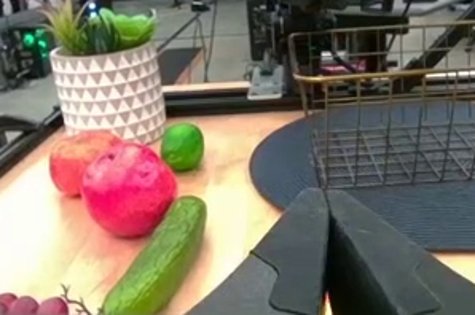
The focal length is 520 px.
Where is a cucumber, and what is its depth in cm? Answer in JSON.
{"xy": [137, 298], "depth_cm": 33.1}
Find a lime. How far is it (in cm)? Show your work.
Location: (184, 139)
Opposite edges: (182, 124), (182, 171)
Apparent size = 171 − 124 = 47 px
Physical size ≈ 5.1 cm
Depth = focal length × physical size ÷ apparent size = 520 × 5.1 ÷ 47 = 56.4 cm
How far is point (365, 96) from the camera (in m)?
0.759
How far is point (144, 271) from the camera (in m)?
0.351
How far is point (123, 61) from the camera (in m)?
0.620
